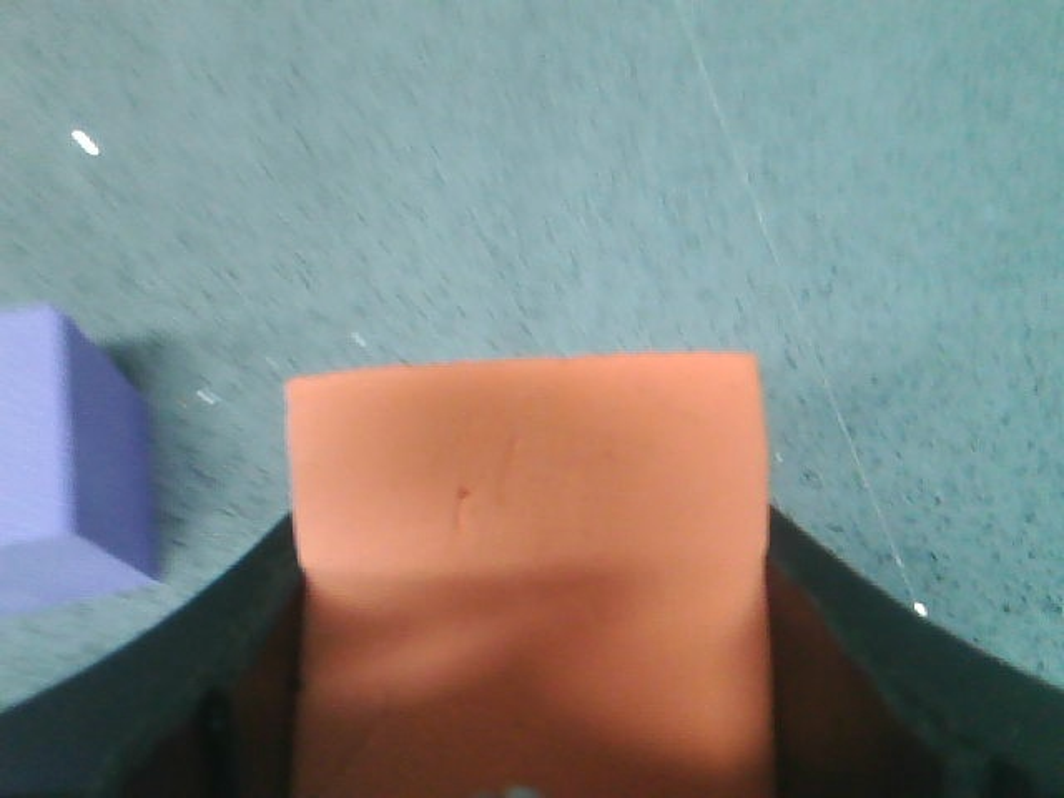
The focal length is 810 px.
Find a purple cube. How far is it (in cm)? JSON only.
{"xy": [78, 539], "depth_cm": 19.5}
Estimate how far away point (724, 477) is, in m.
0.10
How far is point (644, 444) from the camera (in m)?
0.10
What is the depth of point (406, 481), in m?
0.09
